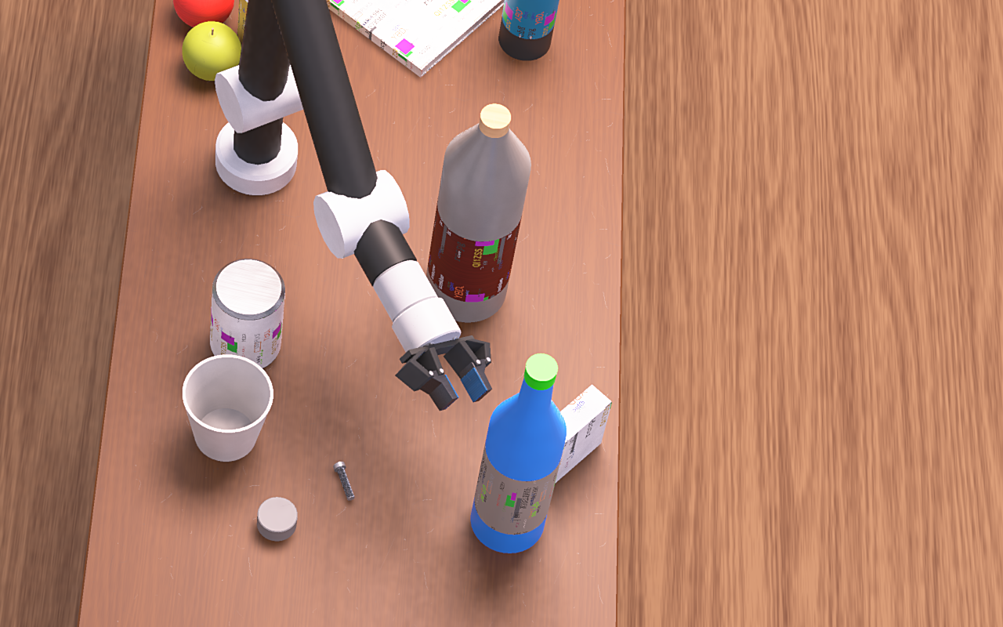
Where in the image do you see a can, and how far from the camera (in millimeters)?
[248, 311], 2986 millimeters

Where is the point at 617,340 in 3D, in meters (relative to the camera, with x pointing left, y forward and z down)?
(-0.124, 3.145, 0.029)

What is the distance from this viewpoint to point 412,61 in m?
3.296

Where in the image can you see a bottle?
(520, 462)

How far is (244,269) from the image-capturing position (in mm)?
3013

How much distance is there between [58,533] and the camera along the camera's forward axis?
12.783 ft

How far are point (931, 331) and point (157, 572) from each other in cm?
160.8

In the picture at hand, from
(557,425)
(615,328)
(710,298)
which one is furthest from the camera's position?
(710,298)

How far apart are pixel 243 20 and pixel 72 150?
3.436 feet

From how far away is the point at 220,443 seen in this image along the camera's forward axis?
2.969 meters

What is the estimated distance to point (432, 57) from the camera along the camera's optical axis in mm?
3301

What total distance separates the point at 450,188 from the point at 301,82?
0.623 feet

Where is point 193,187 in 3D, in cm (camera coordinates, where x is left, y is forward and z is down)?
(33.3, 319.3, -13.6)

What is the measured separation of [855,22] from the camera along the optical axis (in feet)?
14.771

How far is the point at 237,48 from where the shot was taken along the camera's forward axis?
127.67 inches

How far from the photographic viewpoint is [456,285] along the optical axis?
3082 mm

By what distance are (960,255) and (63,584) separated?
138.2 centimetres

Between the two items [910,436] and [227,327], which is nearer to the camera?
[227,327]
